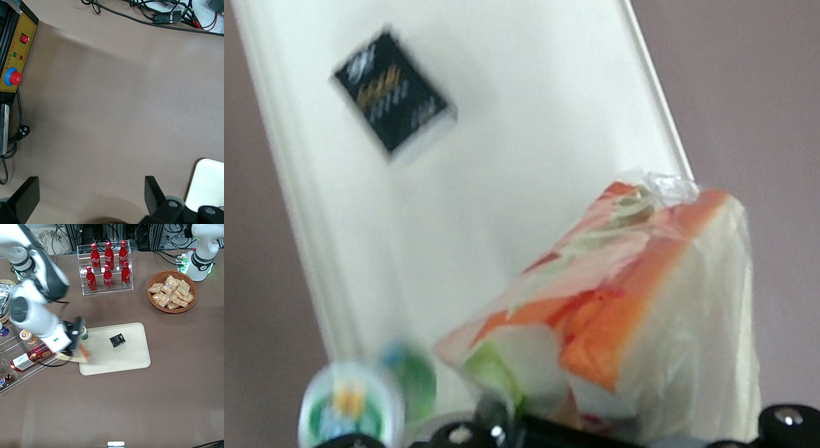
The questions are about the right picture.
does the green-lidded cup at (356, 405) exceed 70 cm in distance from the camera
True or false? False
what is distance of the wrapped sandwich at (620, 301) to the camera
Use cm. About 13.3 cm
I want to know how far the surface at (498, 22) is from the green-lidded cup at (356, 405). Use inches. About 10.2 in
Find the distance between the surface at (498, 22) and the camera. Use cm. About 41.0 cm
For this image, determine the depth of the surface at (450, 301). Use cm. About 41.1 cm
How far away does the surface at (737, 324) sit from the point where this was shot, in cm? About 15.5 cm
